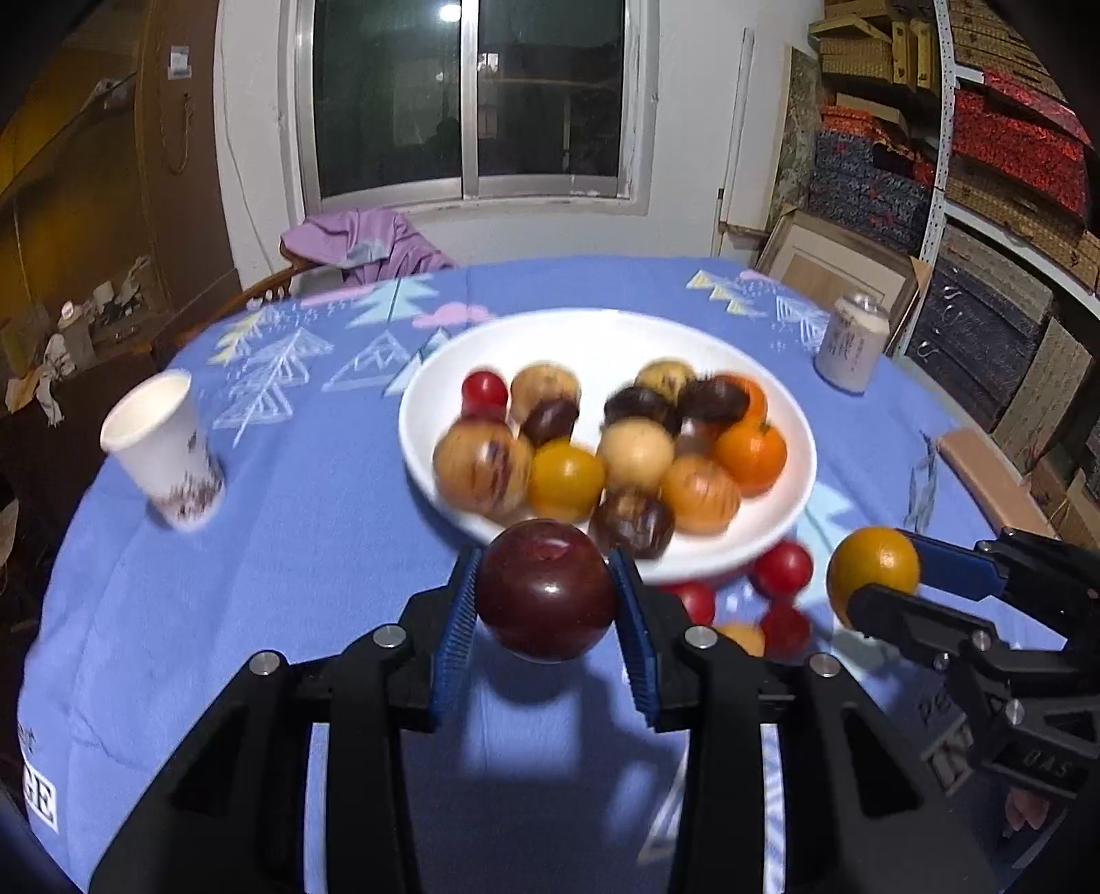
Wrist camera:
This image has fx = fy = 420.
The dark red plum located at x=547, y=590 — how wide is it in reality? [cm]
approx. 3.5 cm
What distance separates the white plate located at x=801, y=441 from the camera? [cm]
approx. 22.6 cm
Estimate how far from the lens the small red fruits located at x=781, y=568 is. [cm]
approx. 17.2 cm
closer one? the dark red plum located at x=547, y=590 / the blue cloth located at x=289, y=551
the dark red plum
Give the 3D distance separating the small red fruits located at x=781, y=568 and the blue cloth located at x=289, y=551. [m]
approx. 0.253 m
